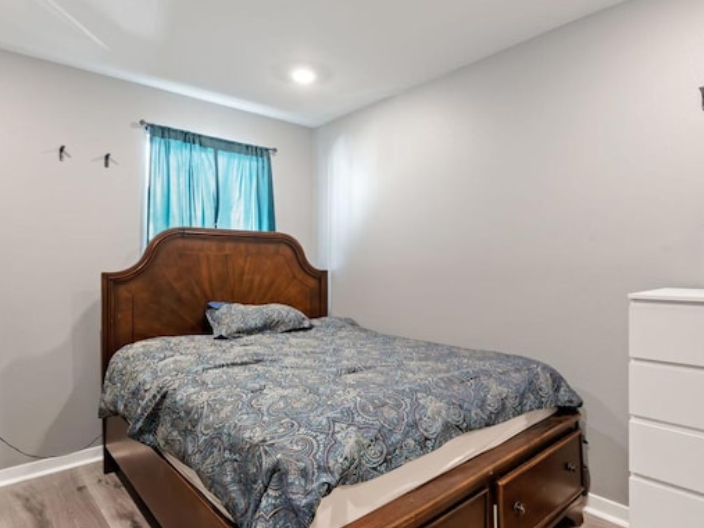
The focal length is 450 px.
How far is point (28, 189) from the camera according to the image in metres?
2.83

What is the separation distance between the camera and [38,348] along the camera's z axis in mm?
2840

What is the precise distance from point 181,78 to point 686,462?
3.42 m

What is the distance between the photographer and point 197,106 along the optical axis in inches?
137

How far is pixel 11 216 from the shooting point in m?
2.78

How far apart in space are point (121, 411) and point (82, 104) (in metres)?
1.99

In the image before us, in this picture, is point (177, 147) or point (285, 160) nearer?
point (177, 147)

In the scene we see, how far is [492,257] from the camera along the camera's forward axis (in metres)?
2.63

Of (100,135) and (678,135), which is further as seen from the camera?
(100,135)

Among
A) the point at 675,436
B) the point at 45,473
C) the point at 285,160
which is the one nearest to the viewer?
the point at 675,436

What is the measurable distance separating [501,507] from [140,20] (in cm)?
280

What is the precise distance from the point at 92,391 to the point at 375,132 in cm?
269

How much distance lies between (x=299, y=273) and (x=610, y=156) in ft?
7.90

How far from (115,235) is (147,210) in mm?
268

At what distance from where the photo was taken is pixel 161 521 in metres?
1.95

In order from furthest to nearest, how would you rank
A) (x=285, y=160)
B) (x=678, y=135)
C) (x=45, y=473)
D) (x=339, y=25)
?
(x=285, y=160)
(x=45, y=473)
(x=339, y=25)
(x=678, y=135)

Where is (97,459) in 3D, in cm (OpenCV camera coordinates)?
(-165, 128, 300)

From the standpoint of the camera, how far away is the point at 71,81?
2.98 m

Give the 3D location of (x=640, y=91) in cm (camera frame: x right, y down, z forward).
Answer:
(135, -81, 203)

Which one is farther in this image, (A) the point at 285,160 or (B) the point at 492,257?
(A) the point at 285,160

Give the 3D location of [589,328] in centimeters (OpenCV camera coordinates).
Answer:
(121, 33, 219)

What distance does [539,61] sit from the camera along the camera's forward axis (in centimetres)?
243

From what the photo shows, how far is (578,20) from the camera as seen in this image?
2257mm
